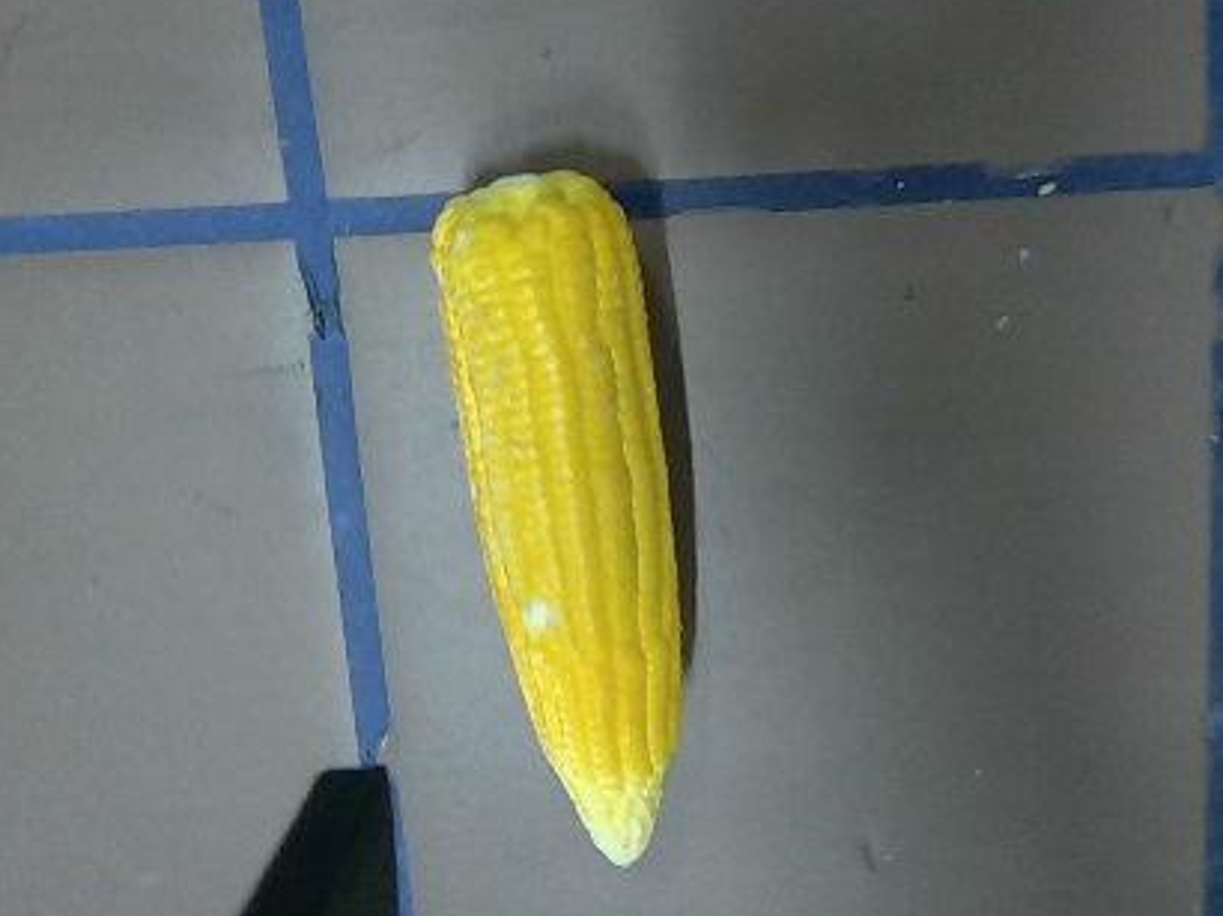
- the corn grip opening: 0.049 m
